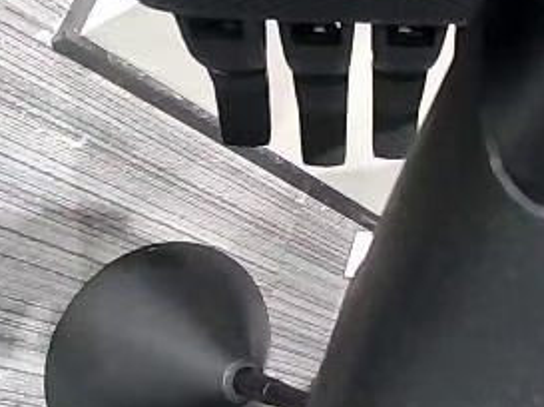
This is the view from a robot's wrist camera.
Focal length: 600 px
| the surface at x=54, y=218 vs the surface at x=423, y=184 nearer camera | the surface at x=423, y=184 |
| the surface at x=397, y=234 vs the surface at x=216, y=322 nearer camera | the surface at x=397, y=234 |
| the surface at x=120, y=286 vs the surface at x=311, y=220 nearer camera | the surface at x=120, y=286 |
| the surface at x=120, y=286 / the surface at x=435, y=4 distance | 25.8 inches |
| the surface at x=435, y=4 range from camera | 2.9 inches |
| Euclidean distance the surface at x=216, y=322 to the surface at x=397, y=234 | 26.1 inches |
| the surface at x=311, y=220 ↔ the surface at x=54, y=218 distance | 13.4 inches |
